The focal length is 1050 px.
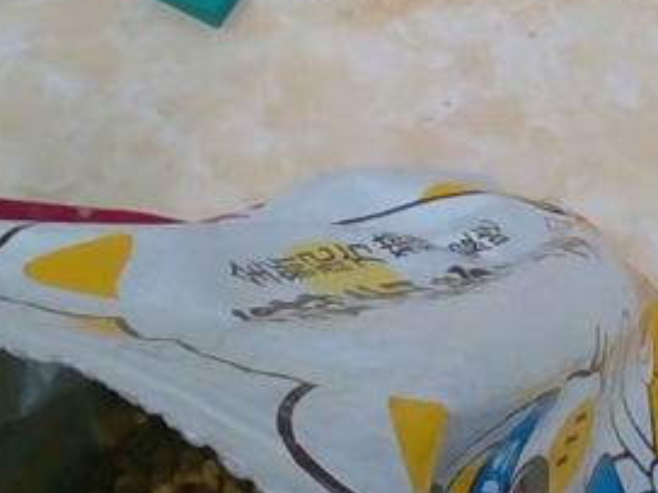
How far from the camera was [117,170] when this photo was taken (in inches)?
18.62

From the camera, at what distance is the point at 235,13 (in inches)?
19.88

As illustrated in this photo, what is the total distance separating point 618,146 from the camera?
46.9 centimetres

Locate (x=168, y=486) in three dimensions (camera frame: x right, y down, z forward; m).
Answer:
(-0.050, 0.076, 0.329)

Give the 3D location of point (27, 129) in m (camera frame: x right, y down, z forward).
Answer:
(-0.131, -0.050, 0.483)

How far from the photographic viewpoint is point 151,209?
18.30 inches

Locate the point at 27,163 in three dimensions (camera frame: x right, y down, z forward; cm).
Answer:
(-13.0, -3.5, 47.7)

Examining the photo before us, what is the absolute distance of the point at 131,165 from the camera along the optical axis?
0.474 metres

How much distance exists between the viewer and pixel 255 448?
0.363ft

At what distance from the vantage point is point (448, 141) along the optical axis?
47.3 cm

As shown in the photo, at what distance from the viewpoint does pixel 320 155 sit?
0.472 m

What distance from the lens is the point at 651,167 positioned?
464mm
